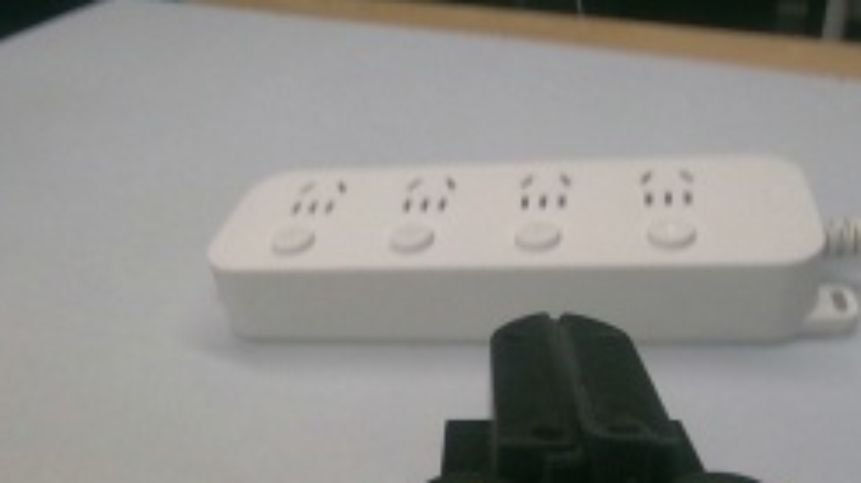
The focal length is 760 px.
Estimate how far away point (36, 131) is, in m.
0.449
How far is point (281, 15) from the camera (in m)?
0.578
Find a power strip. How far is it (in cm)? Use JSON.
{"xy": [659, 246], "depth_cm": 23.3}
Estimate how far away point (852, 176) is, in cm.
31.1
